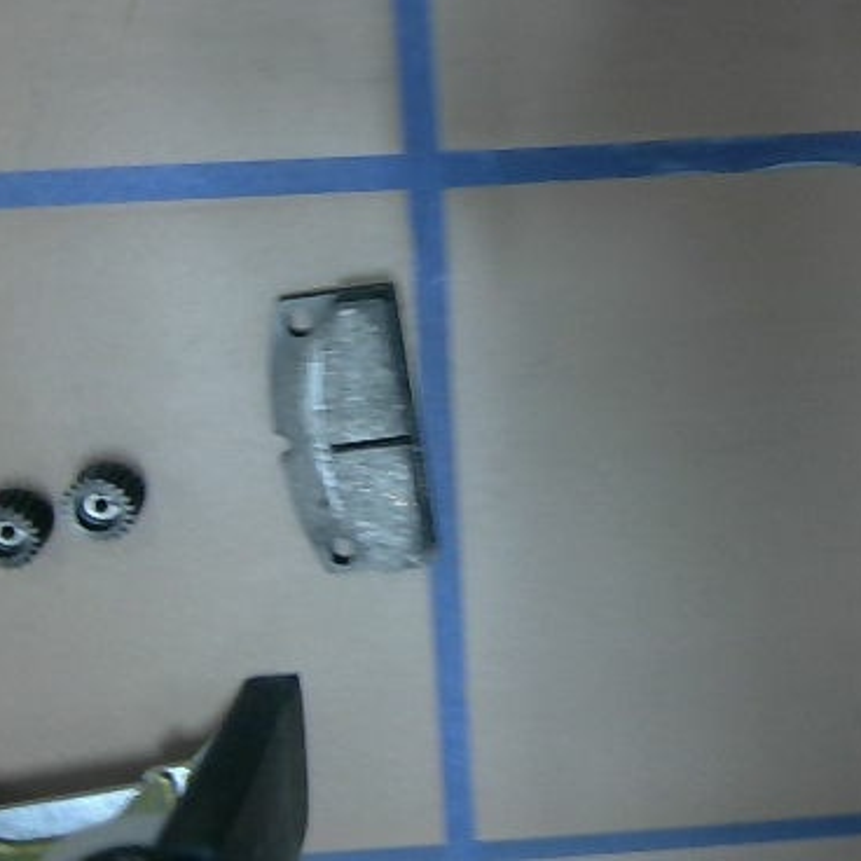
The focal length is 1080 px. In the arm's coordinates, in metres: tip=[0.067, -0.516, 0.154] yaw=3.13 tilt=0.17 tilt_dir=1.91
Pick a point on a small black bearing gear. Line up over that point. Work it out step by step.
Small black bearing gear: at (10, 527)
Spot straight below the gripper: (556, 351)
Gap right in the picture ≈ -0.162 m
Gap up in the picture ≈ -0.048 m
Picture right, in the arm's axes = (cos(yaw), sin(yaw)) = (cos(3.13), sin(3.13)) = (-1.000, 0.012)
Picture up, in the arm's axes = (-sin(yaw), cos(yaw)) = (-0.012, -1.000)
Move = gap right · picture right + gap up · picture up = -0.162 · (-1.000, 0.012) + (-0.048) · (-0.012, -1.000) = (0.163, 0.046) m
Goal = tip + move = (0.067, -0.516) + (0.163, 0.046) = (0.230, -0.470) m
Length of the move = √(0.163² + 0.046²) = 0.169 m
Lined up before moving (within 0.02 m)? 0.169 ≥ 0.02, so no
